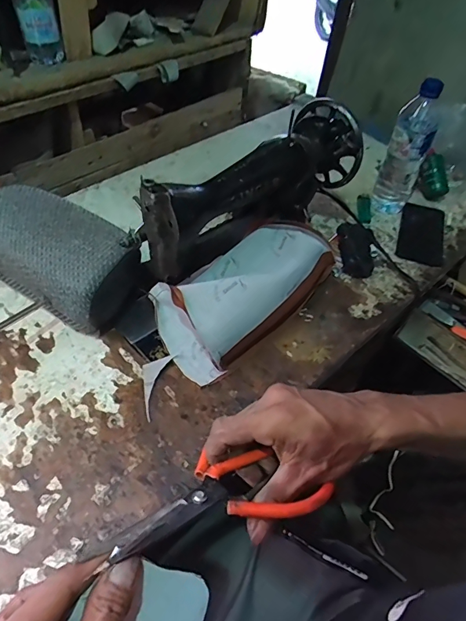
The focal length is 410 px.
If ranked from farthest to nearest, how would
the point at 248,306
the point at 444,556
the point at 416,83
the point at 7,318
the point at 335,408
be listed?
1. the point at 444,556
2. the point at 416,83
3. the point at 7,318
4. the point at 248,306
5. the point at 335,408

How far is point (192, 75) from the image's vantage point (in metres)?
1.135

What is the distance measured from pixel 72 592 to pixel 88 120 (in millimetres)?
1672

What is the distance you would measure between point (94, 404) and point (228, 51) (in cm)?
89.4

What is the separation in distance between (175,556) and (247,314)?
0.325 metres

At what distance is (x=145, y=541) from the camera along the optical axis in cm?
26.1

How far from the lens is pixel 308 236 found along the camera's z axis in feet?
2.051

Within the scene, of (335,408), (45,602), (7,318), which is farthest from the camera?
(7,318)

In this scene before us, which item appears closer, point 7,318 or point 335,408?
point 335,408

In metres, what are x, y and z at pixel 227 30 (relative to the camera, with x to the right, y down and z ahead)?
(-0.013, -0.649, 0.949)

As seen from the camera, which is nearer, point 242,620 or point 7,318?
point 242,620

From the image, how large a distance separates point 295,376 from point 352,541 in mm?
732

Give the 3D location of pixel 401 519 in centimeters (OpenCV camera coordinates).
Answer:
(40.1, 49.8, 97.4)

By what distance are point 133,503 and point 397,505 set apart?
0.772 m

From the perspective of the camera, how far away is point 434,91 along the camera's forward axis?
24.57 inches

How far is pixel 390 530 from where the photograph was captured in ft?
3.252

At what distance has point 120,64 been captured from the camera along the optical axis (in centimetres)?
80.0

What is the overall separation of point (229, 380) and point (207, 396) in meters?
0.036

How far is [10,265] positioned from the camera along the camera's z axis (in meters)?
0.540

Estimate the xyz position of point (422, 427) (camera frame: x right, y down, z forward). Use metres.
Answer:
(0.156, 0.096, 0.336)

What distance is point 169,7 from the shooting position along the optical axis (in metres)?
0.946

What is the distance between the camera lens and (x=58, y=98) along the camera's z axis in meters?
0.749

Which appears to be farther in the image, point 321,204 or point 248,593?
point 321,204
